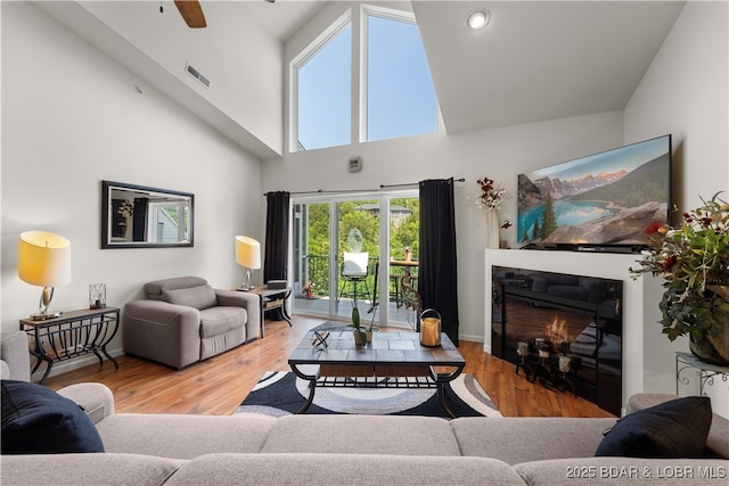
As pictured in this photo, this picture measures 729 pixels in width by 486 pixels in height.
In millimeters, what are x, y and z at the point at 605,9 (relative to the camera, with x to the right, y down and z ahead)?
(1743, -1690, 2254)

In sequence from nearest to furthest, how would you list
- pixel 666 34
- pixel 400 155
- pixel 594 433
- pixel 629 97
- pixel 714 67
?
1. pixel 594 433
2. pixel 714 67
3. pixel 666 34
4. pixel 629 97
5. pixel 400 155

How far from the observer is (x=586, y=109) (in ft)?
10.2

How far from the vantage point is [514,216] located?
349cm

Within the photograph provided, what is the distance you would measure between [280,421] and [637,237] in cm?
263

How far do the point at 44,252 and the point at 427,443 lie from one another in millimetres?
2978

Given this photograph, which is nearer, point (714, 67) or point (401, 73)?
point (714, 67)

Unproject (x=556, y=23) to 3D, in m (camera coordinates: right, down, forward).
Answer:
(1.48, -1.69, 2.40)

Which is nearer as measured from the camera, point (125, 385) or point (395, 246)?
point (125, 385)

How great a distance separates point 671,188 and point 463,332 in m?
2.45

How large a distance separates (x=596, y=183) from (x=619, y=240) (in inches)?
19.4

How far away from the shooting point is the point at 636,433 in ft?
2.76

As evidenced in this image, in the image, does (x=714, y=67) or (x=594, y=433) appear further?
(x=714, y=67)

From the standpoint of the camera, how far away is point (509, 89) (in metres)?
3.04

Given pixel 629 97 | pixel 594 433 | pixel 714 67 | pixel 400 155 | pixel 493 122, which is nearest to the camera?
pixel 594 433

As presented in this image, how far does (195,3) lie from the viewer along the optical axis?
6.69ft

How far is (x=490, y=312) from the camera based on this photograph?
331 centimetres

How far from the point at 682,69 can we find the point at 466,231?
218cm

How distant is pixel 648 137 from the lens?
2.55 m

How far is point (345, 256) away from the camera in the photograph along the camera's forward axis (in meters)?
3.59

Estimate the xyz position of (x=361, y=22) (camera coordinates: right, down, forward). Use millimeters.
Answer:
(-40, -3143, 4430)

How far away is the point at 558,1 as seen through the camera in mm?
2275

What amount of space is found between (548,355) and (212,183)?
14.2ft
